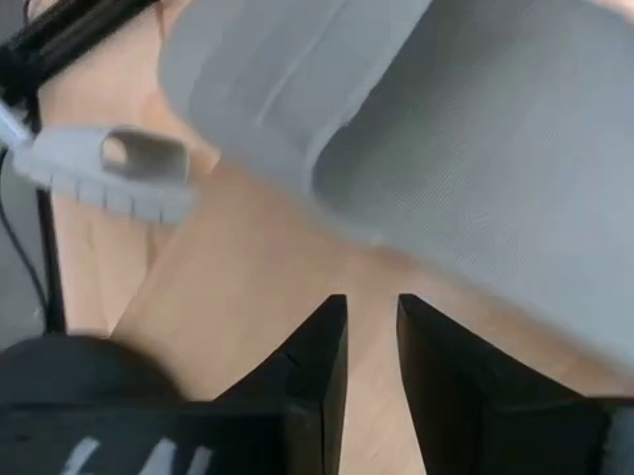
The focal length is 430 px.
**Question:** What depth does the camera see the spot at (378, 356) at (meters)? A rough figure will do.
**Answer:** The camera is 0.15 m from the spot at (378, 356).

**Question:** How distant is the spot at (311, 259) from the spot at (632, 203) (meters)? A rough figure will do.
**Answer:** Approximately 0.11 m.

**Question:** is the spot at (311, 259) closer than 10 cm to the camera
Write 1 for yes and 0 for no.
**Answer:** 0

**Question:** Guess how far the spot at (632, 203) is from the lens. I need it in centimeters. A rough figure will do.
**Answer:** About 12 cm from the camera.

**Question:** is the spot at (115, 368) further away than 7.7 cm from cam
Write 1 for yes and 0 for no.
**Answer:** 1

